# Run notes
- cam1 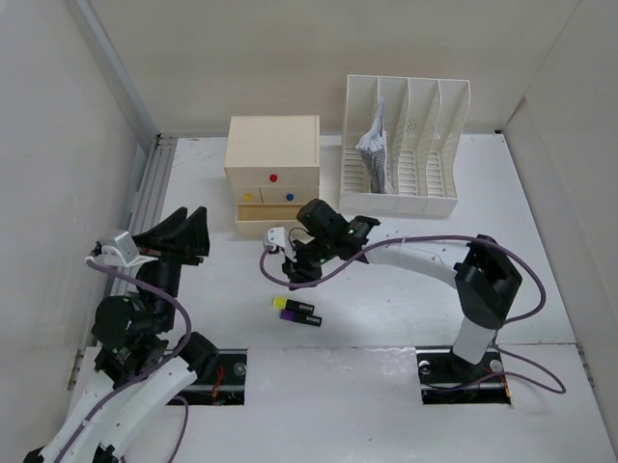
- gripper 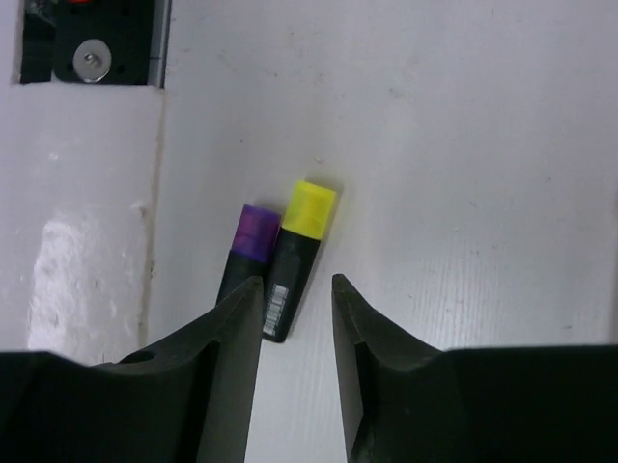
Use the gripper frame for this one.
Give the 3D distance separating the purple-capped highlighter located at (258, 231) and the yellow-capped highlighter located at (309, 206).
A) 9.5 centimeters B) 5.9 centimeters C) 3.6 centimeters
C
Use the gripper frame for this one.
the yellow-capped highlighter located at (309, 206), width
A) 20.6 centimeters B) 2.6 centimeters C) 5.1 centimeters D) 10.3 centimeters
B
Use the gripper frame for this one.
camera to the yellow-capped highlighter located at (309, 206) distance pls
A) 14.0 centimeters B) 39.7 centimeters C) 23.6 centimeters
C
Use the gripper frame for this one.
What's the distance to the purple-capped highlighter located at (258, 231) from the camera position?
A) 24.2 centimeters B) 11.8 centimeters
A
